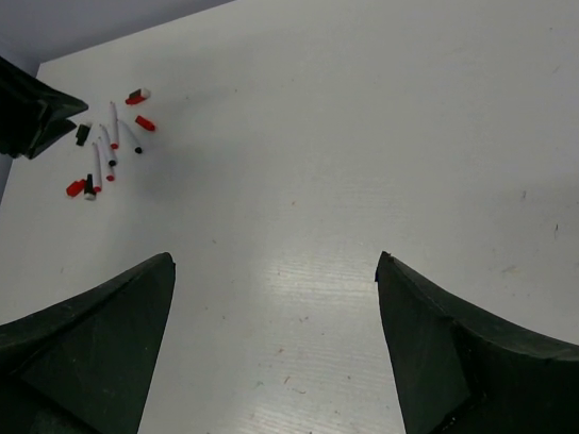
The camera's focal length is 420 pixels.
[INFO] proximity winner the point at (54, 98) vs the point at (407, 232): the point at (407, 232)
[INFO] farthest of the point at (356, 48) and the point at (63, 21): the point at (63, 21)
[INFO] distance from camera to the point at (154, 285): 127mm
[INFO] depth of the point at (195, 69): 578mm
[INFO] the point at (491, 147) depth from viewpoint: 366mm
